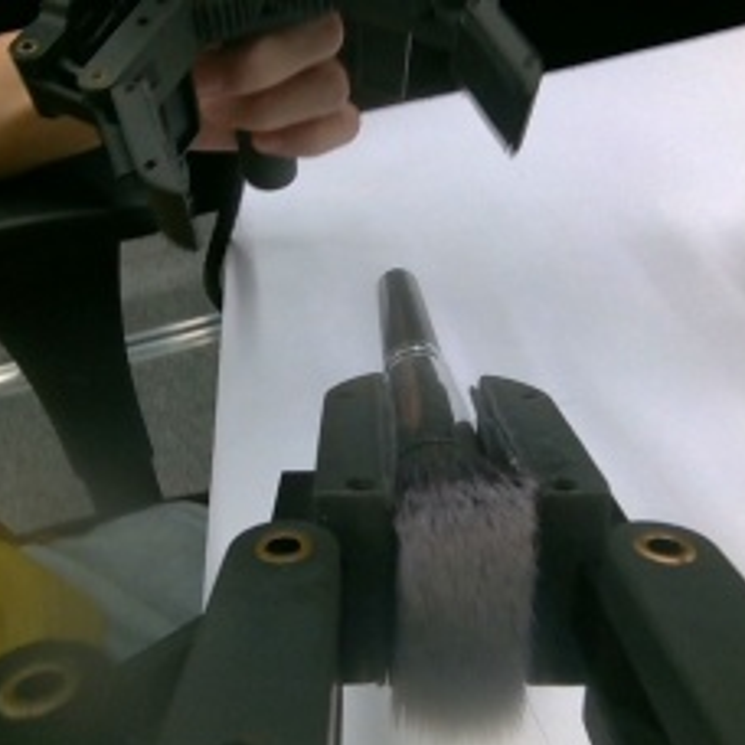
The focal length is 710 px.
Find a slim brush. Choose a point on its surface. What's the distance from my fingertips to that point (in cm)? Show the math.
Where the fingertips would meet: at (424, 431), depth ~ 11.2 cm
Slim brush: at (468, 508), depth ~ 7.6 cm
Forward = object depth - fingertip depth = 7.6 - 11.2 = -3.6 cm
Right of the fingertips ~ 0.2 cm
Down from the fingertips ~ 0.6 cm
Straight-line distance = sqrt(forward**2 + right**2 + down**2) = sqrt((-3.6)**2 + 0.2**2 + 0.6**2) = 3.7 cm
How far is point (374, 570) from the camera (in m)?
0.078
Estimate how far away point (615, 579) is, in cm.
6.8
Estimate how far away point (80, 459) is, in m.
0.535
